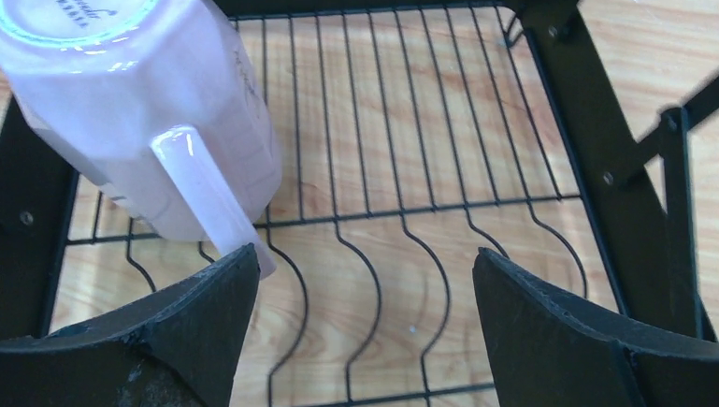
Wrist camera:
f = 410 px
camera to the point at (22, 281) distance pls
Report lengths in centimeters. 20 centimeters
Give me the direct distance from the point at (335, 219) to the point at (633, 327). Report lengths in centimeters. 18 centimeters
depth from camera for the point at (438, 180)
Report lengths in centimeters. 25 centimeters
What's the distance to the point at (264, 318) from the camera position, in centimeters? 22 centimeters
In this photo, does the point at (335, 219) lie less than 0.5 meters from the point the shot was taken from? yes
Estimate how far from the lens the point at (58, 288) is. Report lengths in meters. 0.22 meters
